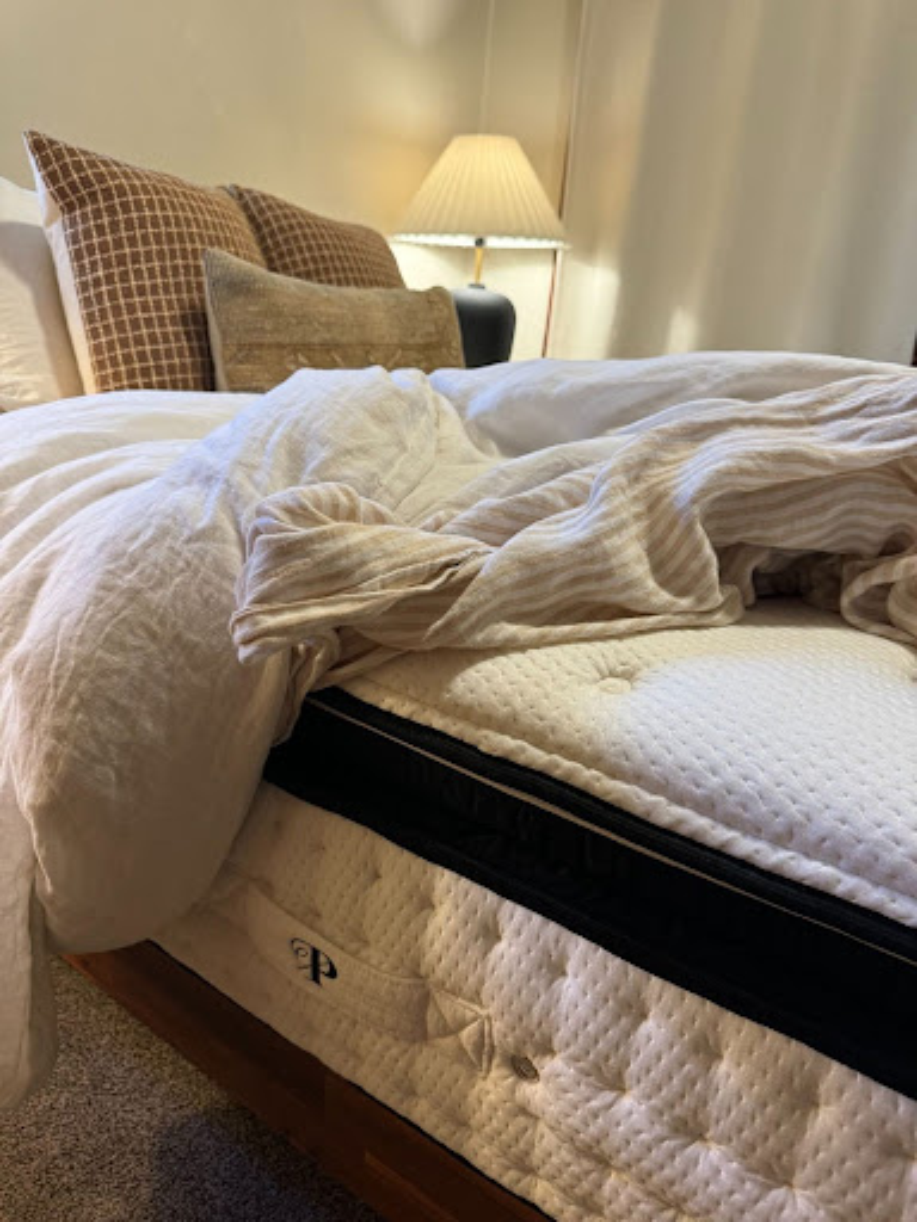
**Which one is less deep in the scene, the lamp base near 483,325 or the beige checked throw pillow near 134,266?**
the beige checked throw pillow

**Depth estimate for the table lamp near 481,220, please.**
about 12.0 ft

**ok so the pillow sham near 318,325 and pixel 509,213, which one is further away from the camera in this shot**
pixel 509,213

**distance the pillow sham near 318,325 and pixel 731,113**
about 6.6 ft

**Find the depth of pixel 731,113.**
about 12.8 ft

